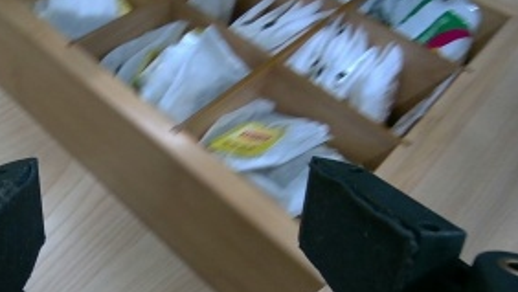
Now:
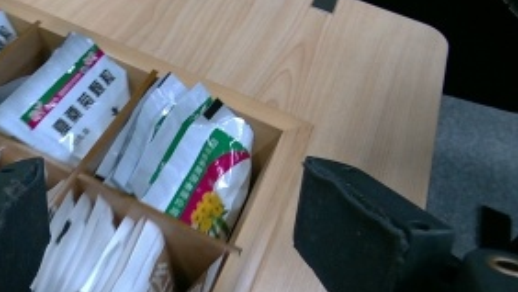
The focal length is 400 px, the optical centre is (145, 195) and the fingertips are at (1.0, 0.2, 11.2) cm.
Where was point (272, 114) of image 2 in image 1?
[504, 5]
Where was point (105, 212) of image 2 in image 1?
[362, 36]
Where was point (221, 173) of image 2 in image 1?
[448, 40]
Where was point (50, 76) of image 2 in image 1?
out of view
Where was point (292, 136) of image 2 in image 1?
out of view
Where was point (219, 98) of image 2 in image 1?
out of view
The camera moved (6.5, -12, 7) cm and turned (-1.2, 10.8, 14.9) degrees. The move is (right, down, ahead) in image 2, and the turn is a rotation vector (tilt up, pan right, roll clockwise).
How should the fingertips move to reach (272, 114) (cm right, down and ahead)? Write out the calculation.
In image 1: (504, 5)
Lens distortion: small
Without the rotation = (504, 5) rotated by (1.2, -10.8, -14.9) degrees = (338, -49)
Disparity in y = -49 - 114 = -163 px
Pixels from centre = -49 - 195 = -244 px
Depth = (focal length * move down - pixels from centre * move ahead) / disparity = (400 * (-12) - (-244) * 7) / (-163) = (-4800 - (-1708)) / (-163) = -3092 / (-163) = 19.0 cm
Right of the camera = (x - centre x) * depth / focal length = (272 - 145) * 19.0 / 400 = 6.0 cm
Down from the camera = (y - centre y) * depth / focal length = (114 - 195) * 19.0 / 400 = -3.8 cm
From the fingertips = (right, down, depth) - fingertips = (6.0, -3.8, 19.0) - (1.0, 0.2, 11.2) = (5.0, -4.0, 7.8) cm
If I closed now, would that point be between the fingertips? no
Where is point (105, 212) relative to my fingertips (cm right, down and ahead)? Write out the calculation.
In image 1: (362, 36)
Lens distortion: small
Without the rotation = (362, 36) rotated by (1.2, -10.8, -14.9) degrees = (230, -1)
Disparity in y = -1 - 212 = -213 px
Pixels from centre = -1 - 195 = -196 px
Depth = (focal length * move down - pixels from centre * move ahead) / disparity = (400 * (-12) - (-196) * 7) / (-213) = (-4800 - (-1372)) / (-213) = -3428 / (-213) = 16.1 cm
Right of the camera = (x - centre x) * depth / focal length = (105 - 145) * 16.1 / 400 = -1.6 cm
Down from the camera = (y - centre y) * depth / focal length = (212 - 195) * 16.1 / 400 = 0.7 cm
From the fingertips = (right, down, depth) - fingertips = (-1.6, 0.7, 16.1) - (1.0, 0.2, 11.2) = (-2.6, 0.5, 4.9) cm
If I closed now, would that point be between the fingertips? no
